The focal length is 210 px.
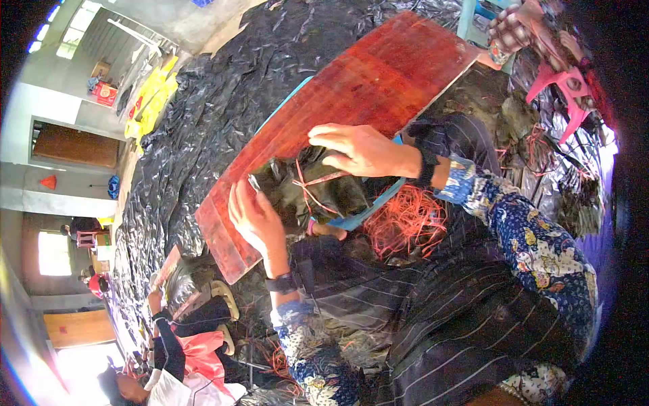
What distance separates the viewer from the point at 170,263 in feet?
2.519

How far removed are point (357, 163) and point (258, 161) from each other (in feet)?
0.898

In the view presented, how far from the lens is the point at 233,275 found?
502 mm

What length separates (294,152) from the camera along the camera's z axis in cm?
44.7

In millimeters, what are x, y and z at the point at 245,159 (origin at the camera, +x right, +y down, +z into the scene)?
(-165, -106, 504)

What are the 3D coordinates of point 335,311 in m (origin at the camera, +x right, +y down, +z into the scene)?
(0.053, 0.243, 0.410)

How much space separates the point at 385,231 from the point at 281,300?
1.838 ft

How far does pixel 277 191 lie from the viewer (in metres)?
0.442

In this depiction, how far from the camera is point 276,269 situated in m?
0.350

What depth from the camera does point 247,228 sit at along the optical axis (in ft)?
1.209

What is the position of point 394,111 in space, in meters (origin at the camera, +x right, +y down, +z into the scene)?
(0.169, -0.181, 0.367)

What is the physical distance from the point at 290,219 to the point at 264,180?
10.7cm

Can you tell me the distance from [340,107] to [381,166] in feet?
0.673

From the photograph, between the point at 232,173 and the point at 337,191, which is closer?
the point at 337,191

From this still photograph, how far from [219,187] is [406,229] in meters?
0.660

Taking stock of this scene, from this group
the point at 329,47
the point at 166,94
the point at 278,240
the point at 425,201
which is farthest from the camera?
the point at 166,94

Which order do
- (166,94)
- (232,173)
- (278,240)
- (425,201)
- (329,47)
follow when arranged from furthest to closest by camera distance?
(166,94) > (329,47) > (425,201) > (232,173) > (278,240)

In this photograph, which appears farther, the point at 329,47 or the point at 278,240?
the point at 329,47

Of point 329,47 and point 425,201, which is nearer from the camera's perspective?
point 425,201

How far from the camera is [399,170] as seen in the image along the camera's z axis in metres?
0.277

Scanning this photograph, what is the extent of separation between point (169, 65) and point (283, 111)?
197.6 cm

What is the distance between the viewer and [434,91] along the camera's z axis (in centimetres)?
34.2

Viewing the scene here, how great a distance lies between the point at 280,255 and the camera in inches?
14.12
